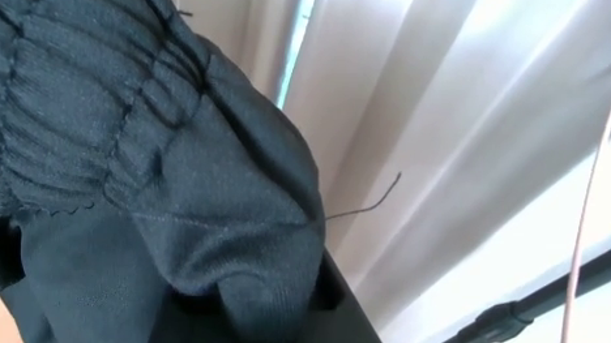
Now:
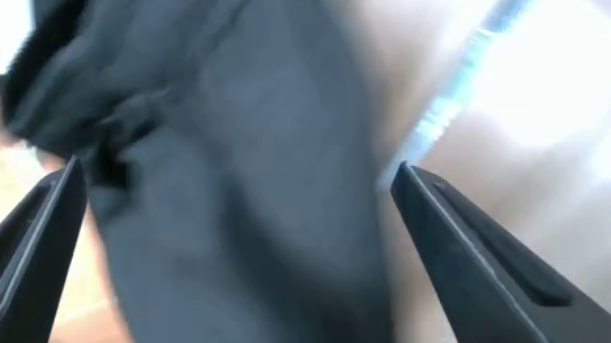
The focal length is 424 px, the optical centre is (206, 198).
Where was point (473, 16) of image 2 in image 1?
out of view
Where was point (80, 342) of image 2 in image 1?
out of view
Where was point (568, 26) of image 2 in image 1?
out of view
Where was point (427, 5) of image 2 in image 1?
out of view
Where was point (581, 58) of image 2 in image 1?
out of view
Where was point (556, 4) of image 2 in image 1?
out of view
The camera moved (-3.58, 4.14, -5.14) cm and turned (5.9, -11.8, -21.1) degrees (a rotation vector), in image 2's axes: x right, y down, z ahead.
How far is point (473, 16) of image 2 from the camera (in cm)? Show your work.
In image 1: out of view, so can't triangulate
Estimated depth ≈ 57.8 cm
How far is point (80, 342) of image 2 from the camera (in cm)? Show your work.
In image 1: out of view, so can't triangulate
Estimated depth ≈ 123.7 cm
